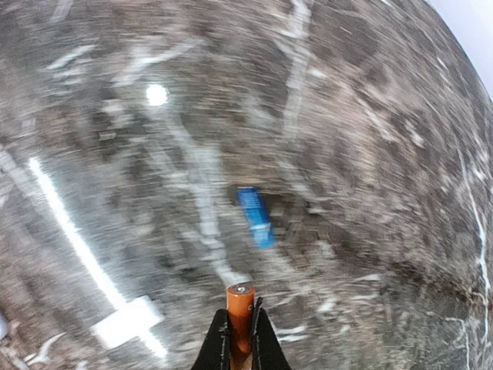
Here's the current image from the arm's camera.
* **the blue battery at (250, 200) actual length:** 43 mm
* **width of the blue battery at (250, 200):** 15 mm
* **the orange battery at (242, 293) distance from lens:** 87 mm
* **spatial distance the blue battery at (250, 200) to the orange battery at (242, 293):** 98 mm
